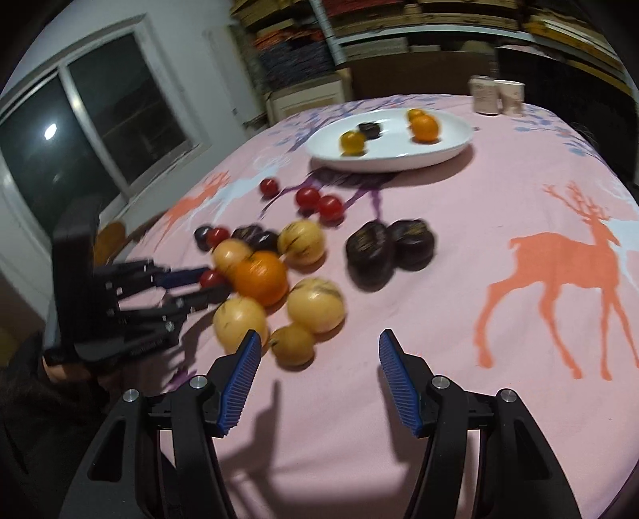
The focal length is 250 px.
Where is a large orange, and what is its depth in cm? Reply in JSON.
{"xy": [260, 274], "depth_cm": 18.1}
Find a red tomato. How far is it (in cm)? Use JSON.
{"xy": [216, 235], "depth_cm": 27.0}
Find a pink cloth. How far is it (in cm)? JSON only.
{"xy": [320, 444], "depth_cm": 11.4}
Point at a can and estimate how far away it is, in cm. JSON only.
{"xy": [484, 90], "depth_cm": 32.4}
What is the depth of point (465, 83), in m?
0.836
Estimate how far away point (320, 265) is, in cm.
21.5
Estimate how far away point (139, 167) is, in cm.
102.5
